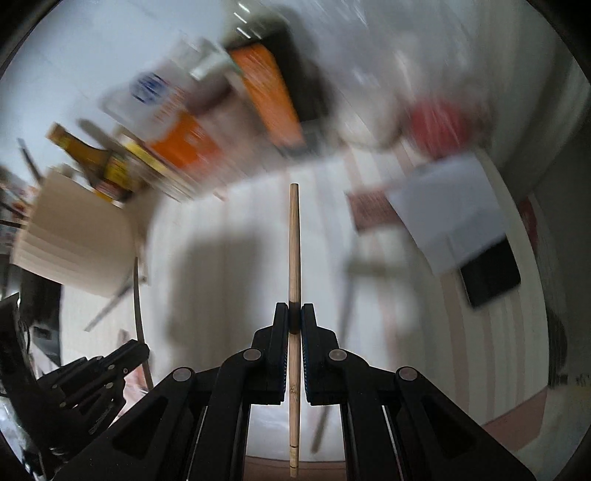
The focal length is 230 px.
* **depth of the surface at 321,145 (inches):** 9.0
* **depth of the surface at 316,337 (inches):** 3.5
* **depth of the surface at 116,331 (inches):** 10.0
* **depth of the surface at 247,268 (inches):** 9.1
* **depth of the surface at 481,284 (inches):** 6.2
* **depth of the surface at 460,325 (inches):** 6.2
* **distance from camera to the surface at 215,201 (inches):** 10.7
